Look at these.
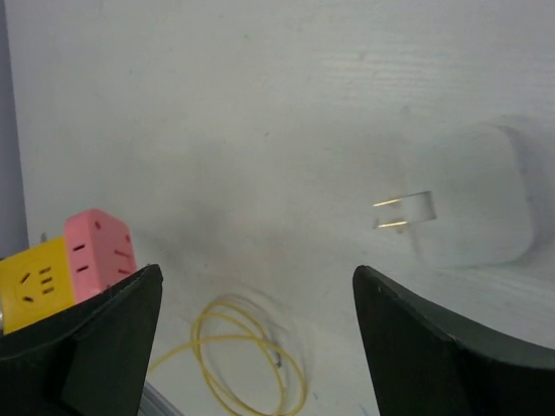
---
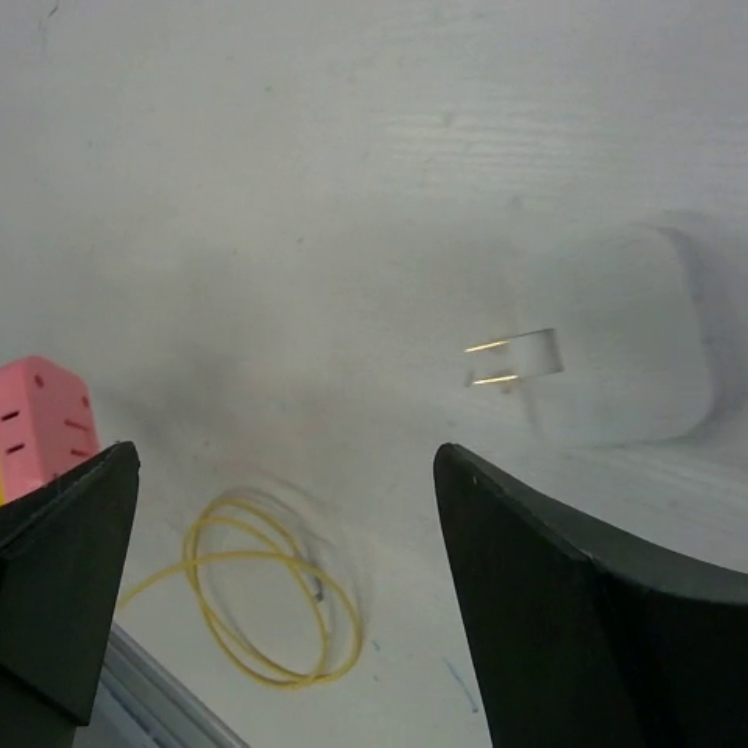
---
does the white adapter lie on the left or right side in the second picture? Right.
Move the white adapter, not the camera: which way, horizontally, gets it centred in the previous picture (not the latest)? Left.
